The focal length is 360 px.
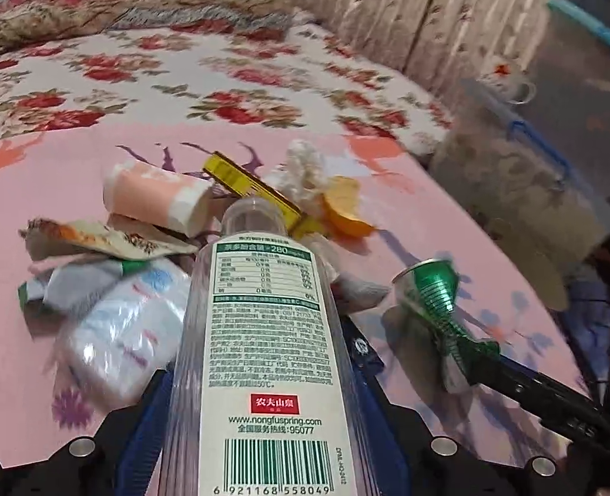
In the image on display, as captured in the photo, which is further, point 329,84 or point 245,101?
point 329,84

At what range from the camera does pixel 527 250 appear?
64.9 cm

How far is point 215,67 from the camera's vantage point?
0.925 m

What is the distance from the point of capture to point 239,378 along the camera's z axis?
0.289 feet

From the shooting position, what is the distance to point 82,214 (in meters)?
0.280

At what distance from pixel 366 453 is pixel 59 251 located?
224 millimetres

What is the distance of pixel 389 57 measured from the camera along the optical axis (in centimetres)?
146.3

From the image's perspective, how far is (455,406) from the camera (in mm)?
274

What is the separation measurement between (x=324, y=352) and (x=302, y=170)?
267 millimetres

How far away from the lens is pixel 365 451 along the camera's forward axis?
83 mm

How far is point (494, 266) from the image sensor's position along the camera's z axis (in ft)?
1.549

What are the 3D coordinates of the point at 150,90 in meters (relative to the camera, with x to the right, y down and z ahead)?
(-0.329, -0.360, 0.694)

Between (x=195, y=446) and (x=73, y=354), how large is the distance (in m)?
0.136

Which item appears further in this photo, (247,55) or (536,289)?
(247,55)

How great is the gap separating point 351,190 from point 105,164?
281mm

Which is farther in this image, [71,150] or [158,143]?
[158,143]

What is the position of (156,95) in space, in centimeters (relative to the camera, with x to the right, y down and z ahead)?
(-30.6, -33.5, 67.8)
